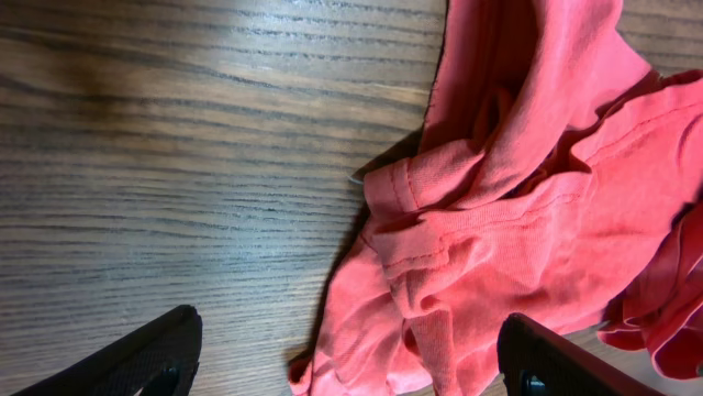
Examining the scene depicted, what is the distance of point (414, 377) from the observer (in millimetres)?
189

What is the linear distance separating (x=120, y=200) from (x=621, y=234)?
0.222 metres

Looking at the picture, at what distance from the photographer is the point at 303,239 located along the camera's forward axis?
0.149 metres

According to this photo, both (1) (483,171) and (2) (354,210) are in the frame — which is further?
(2) (354,210)

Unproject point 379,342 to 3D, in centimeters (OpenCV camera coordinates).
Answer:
(1.3, 6.9, 17.1)

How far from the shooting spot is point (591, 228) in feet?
0.564

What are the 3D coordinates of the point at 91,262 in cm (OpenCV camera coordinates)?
(-9.0, 2.2, 12.2)

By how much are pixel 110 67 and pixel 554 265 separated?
0.188m

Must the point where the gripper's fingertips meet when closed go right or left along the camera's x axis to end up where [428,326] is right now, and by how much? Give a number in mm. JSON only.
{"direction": "right", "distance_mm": 31}

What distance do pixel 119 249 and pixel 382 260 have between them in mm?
93

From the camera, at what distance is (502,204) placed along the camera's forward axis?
0.131 metres

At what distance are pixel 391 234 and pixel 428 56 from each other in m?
0.067

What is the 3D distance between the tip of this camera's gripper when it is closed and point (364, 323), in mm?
74

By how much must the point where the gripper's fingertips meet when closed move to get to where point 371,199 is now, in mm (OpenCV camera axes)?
(8, -33, 41)

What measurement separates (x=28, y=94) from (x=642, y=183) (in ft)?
0.789

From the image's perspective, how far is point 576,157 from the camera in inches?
5.78

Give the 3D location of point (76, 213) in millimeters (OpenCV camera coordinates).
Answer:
(-88, 5, 113)

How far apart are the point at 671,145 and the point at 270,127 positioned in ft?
0.609

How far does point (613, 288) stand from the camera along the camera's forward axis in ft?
0.598

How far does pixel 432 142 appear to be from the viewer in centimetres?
14.5

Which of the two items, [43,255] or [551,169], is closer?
[43,255]

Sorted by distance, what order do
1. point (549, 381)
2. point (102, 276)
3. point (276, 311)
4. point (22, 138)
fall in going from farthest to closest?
1. point (276, 311)
2. point (102, 276)
3. point (22, 138)
4. point (549, 381)

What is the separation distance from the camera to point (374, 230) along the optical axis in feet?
0.456

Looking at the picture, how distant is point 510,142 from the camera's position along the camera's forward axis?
120mm

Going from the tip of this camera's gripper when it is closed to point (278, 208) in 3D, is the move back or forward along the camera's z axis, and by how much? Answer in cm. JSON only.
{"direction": "forward", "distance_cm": 4.3}

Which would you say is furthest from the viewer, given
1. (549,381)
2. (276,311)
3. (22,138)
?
(276,311)

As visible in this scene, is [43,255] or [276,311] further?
[276,311]
